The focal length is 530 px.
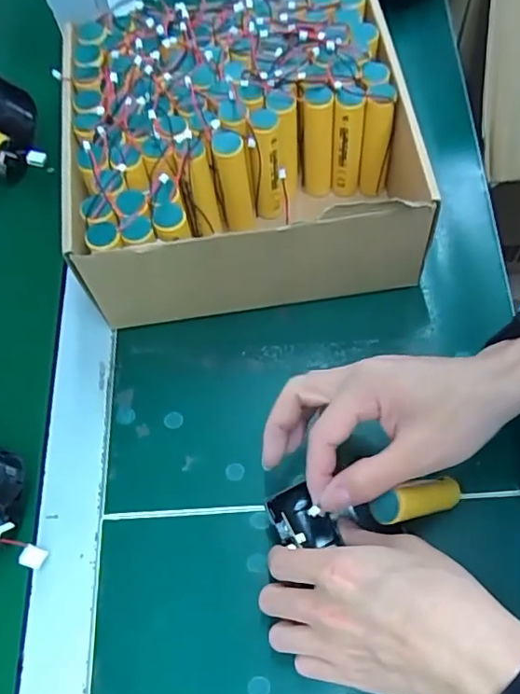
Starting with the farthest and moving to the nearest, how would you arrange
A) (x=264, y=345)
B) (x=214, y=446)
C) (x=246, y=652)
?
1. (x=264, y=345)
2. (x=214, y=446)
3. (x=246, y=652)

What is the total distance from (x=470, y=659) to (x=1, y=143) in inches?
20.88

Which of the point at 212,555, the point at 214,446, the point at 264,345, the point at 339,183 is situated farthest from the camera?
the point at 339,183

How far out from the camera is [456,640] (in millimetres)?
199

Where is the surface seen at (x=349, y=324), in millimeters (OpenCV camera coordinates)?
(69, -8, 416)

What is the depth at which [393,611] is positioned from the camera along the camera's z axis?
0.716 ft

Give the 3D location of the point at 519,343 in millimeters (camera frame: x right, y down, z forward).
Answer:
(138, 3, 286)

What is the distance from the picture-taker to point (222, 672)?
27.8cm

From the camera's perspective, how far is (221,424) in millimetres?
379

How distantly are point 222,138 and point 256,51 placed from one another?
88 millimetres

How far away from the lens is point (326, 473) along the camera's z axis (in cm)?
27.5

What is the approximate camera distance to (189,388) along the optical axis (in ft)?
1.305

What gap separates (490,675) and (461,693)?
0.63 inches

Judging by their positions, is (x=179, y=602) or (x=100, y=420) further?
(x=100, y=420)

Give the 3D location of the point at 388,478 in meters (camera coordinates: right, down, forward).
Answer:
(0.066, 0.070, 0.261)

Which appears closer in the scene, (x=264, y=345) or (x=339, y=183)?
(x=264, y=345)

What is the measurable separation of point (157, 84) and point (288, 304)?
0.171 meters

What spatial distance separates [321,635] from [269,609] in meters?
0.036

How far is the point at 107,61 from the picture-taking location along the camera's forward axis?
18.87 inches

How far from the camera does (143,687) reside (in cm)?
27.6

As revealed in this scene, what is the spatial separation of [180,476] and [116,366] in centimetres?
10.1

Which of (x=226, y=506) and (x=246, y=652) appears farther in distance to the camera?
(x=226, y=506)

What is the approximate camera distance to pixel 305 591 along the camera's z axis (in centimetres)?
25.4
